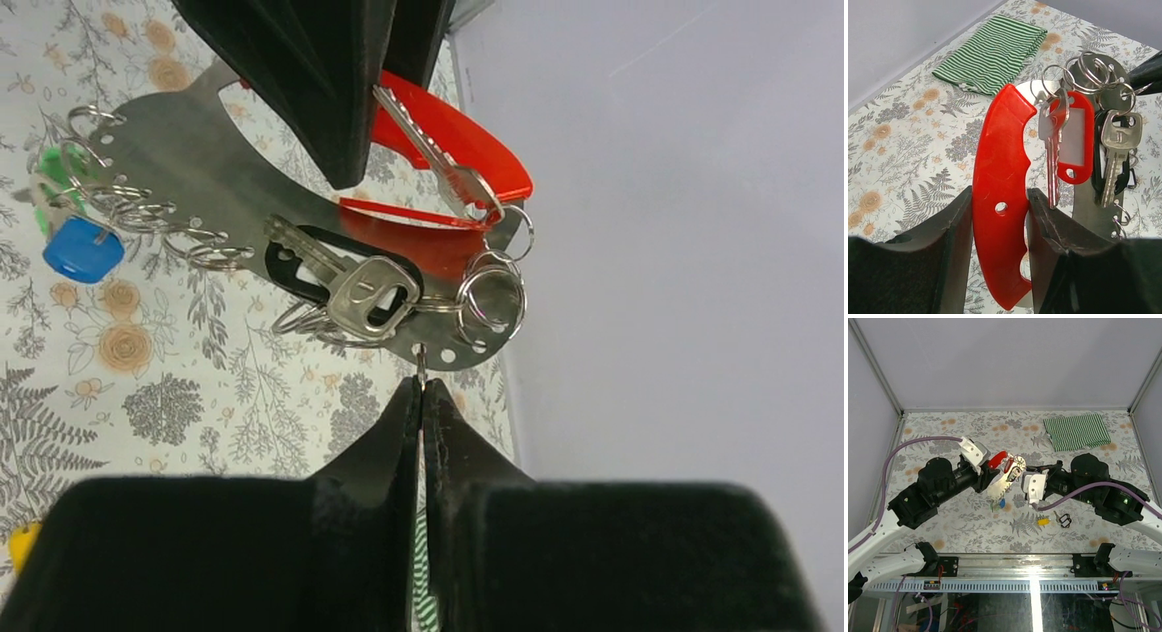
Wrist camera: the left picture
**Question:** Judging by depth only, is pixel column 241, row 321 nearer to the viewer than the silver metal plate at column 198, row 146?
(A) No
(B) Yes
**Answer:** (A) No

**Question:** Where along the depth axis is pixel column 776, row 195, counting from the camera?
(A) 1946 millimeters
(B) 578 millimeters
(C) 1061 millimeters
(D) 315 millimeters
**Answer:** (B) 578 millimeters

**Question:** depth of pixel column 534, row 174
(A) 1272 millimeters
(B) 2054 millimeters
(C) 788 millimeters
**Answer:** (C) 788 millimeters

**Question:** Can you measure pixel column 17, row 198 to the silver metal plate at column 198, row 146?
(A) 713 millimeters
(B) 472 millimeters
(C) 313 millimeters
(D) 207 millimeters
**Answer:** (C) 313 millimeters

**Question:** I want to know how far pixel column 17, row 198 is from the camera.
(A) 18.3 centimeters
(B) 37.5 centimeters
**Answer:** (B) 37.5 centimeters

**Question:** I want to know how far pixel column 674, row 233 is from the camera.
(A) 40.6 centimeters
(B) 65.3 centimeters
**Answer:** (B) 65.3 centimeters

